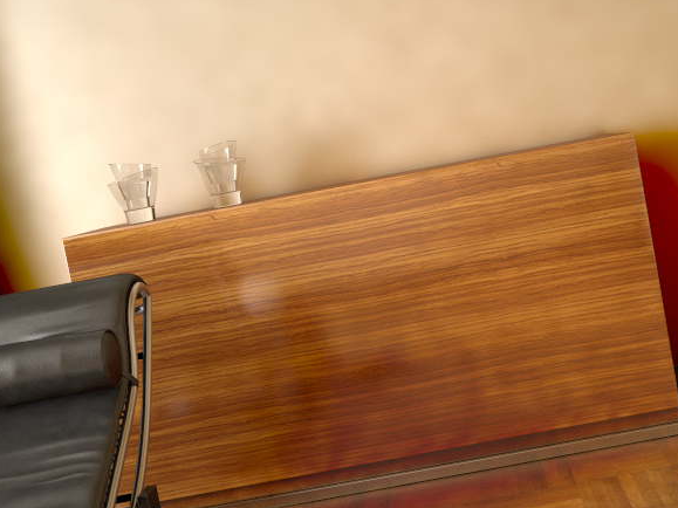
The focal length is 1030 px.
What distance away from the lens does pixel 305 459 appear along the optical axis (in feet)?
10.1

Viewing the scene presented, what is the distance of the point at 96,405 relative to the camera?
92.8 inches

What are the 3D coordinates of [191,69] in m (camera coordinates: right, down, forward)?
(-0.48, -0.60, 3.43)

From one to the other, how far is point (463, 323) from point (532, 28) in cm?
102

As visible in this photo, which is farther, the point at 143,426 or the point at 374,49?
the point at 374,49

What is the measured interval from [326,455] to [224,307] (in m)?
0.53

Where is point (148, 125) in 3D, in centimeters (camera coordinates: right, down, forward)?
(-62, -42, 346)

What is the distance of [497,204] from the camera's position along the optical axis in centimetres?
294

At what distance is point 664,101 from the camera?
3.28 meters

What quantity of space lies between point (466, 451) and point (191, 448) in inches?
31.7

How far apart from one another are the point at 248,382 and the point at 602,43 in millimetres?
1552

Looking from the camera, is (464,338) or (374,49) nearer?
(464,338)

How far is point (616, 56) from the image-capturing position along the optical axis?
328cm

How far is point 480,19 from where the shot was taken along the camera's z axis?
3316 millimetres

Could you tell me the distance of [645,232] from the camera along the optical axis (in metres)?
2.91

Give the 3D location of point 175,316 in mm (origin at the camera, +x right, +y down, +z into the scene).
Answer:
(-470, 180, 3064)

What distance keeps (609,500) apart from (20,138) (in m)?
2.20

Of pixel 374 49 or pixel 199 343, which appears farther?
pixel 374 49

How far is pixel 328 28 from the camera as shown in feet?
11.0

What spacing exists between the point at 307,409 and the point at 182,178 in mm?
916

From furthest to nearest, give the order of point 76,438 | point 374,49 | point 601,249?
point 374,49, point 601,249, point 76,438

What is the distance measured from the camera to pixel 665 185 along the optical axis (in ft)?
10.9

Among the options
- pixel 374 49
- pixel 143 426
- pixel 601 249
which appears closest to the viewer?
pixel 143 426
